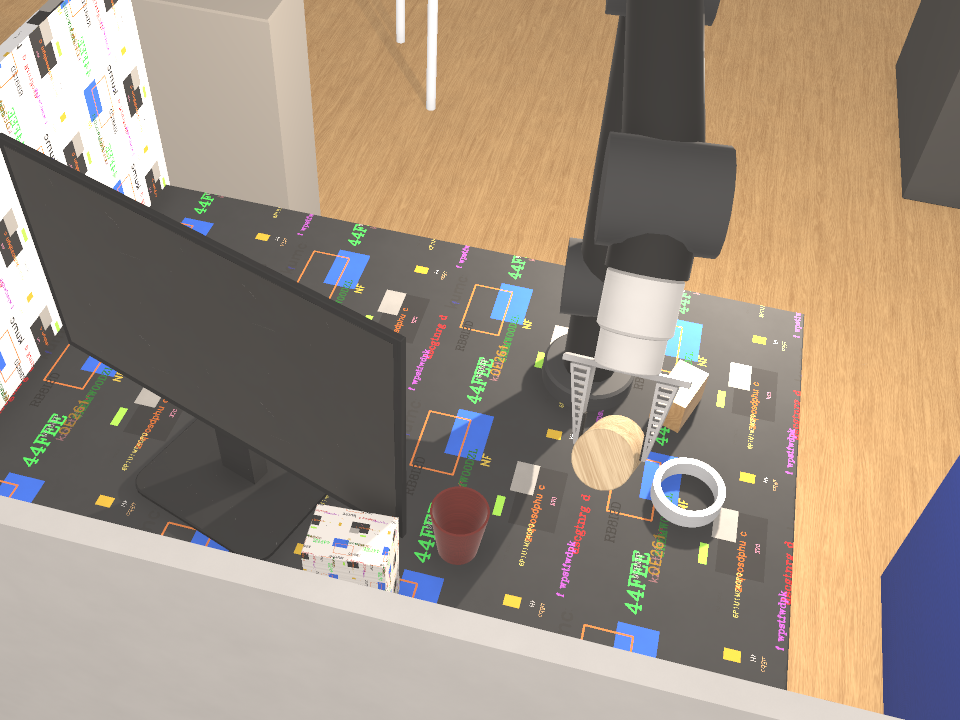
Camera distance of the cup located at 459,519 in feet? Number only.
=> 4
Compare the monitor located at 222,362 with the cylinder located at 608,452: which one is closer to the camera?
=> cylinder
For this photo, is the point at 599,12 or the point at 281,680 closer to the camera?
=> point at 281,680
